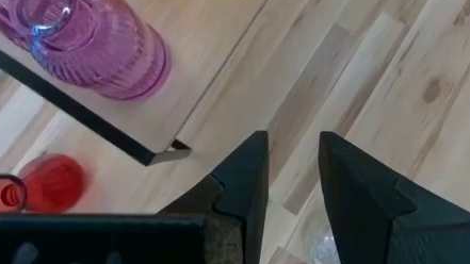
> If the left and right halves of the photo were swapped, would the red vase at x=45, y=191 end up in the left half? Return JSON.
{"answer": "no"}
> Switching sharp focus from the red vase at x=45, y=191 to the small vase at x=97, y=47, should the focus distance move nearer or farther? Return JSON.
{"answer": "nearer"}
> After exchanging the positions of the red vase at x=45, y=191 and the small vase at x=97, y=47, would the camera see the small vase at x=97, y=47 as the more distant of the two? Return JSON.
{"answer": "yes"}
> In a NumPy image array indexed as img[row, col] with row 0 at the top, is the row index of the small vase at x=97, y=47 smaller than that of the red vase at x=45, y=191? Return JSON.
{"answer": "yes"}
